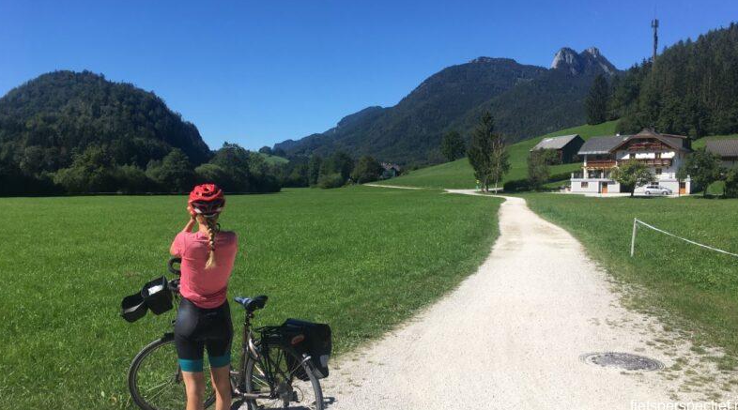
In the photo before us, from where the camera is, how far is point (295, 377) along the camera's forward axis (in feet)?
16.5

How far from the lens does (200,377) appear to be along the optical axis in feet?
14.7

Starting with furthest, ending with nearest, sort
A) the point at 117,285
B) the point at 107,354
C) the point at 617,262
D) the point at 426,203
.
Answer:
the point at 426,203 > the point at 617,262 > the point at 117,285 > the point at 107,354

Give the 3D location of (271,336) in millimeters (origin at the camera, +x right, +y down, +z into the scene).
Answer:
(-980, 1326, 4885)

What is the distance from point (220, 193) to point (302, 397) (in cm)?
258

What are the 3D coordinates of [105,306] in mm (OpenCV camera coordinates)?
(-5821, 2243, 10714)

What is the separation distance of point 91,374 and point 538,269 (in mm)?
11766

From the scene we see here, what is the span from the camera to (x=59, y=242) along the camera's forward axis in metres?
22.2

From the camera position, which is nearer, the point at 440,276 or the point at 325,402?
the point at 325,402

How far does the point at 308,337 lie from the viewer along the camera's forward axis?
4778 millimetres

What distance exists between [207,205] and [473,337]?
5.39 meters

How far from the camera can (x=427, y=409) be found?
17.7ft

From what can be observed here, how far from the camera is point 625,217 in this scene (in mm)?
32902

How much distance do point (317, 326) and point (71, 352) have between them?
4.96m

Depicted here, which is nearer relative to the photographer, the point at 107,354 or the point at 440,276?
the point at 107,354

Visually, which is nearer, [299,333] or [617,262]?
[299,333]

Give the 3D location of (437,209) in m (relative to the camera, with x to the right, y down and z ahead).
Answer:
(6.22, 0.44, 44.21)

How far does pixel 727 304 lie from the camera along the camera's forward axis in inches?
407

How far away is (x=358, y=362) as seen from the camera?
6906 mm

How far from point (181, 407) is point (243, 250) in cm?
1473

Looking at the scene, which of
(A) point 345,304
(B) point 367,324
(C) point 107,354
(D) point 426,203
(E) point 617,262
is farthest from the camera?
(D) point 426,203

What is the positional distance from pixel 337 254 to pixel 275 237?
6756 mm

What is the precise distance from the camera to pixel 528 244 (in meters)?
19.9
